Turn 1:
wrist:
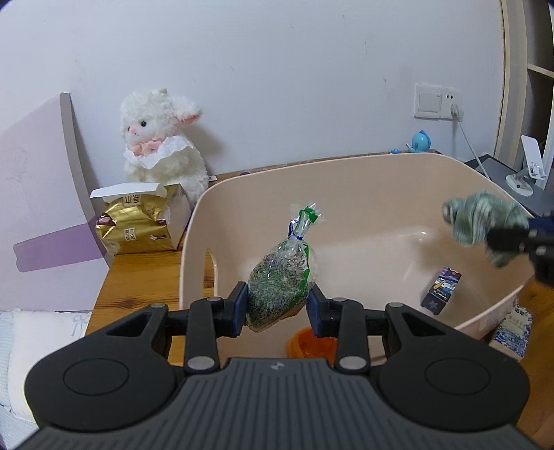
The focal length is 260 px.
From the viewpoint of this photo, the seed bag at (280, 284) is 0.144 m away.
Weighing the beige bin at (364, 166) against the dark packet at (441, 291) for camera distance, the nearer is the dark packet.
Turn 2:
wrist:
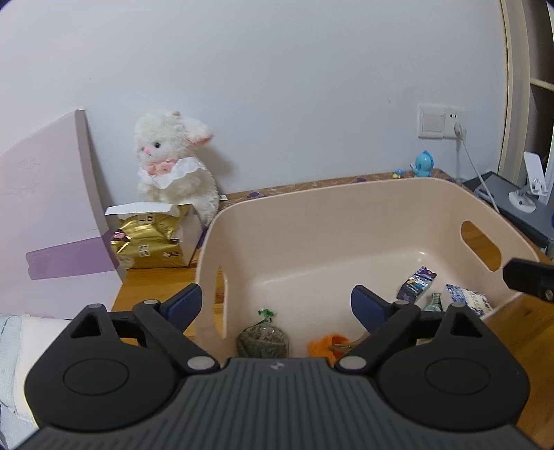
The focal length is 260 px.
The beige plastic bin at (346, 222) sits 0.310 m from the camera.
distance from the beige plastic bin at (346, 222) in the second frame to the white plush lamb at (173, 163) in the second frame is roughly 0.313 m
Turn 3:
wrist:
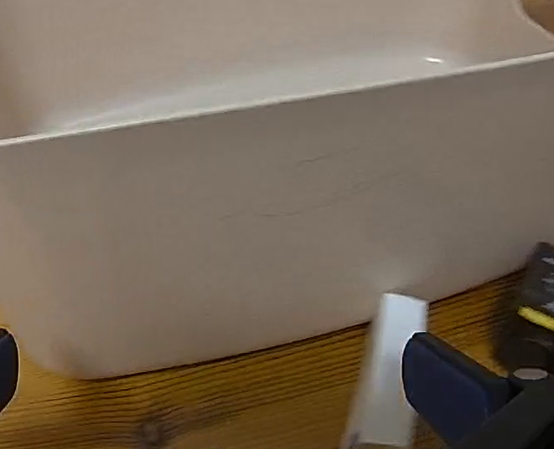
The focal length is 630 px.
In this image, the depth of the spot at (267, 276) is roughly 0.188 m.
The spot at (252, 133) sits 0.145 m from the camera.
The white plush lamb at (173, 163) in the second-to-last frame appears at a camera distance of 0.425 m.
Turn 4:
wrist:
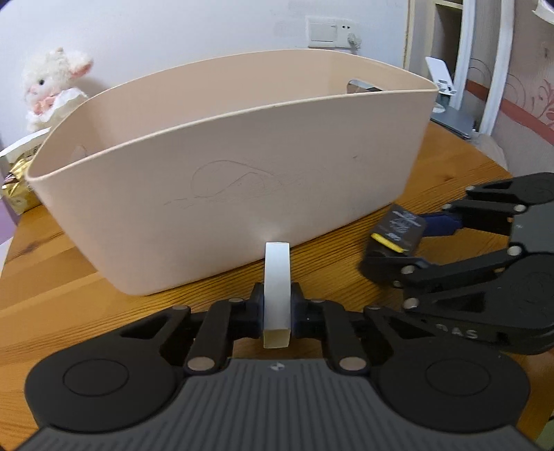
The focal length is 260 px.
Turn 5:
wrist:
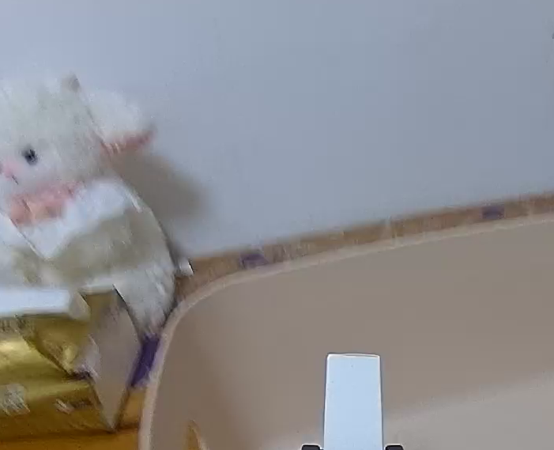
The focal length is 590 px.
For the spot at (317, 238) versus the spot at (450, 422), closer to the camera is the spot at (450, 422).
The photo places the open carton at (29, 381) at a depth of 0.374 m.
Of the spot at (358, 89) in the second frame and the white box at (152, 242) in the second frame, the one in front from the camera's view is the white box at (152, 242) in the second frame.
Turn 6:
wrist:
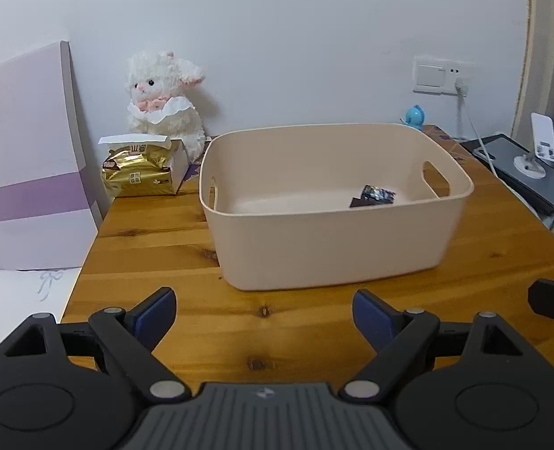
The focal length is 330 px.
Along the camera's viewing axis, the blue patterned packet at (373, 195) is 0.471 m out.
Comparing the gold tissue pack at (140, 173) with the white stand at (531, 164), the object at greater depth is the white stand.
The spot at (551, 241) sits 0.403 m from the camera.
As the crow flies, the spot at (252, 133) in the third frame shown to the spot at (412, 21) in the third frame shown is 0.264 m.
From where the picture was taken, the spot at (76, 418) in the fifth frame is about 0.375 m away.
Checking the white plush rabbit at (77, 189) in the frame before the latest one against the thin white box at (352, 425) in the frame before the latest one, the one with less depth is the thin white box.
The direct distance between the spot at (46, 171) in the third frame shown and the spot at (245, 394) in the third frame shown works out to 0.119 m.
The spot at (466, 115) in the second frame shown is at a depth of 0.532 m.
